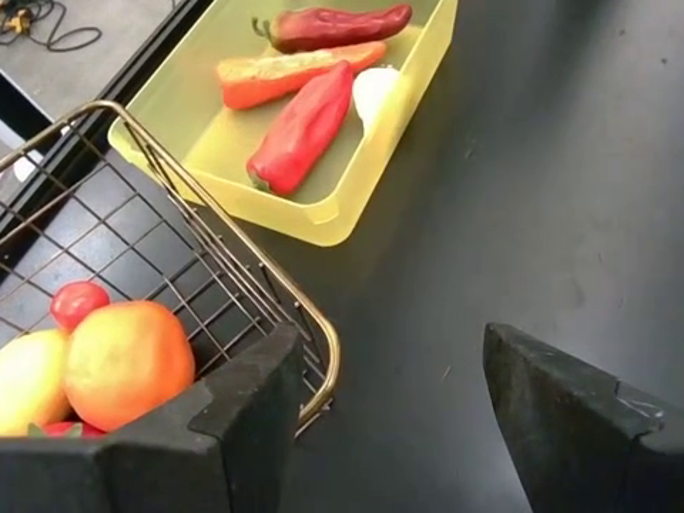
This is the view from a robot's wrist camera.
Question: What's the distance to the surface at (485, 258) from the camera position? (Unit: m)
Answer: 0.307

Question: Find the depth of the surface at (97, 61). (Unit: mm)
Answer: 2000

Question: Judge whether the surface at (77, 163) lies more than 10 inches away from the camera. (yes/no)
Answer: yes

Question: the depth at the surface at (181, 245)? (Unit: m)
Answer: 0.362

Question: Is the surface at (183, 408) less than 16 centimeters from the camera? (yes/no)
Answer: yes

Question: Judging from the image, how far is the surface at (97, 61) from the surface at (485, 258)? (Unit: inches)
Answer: 87.0

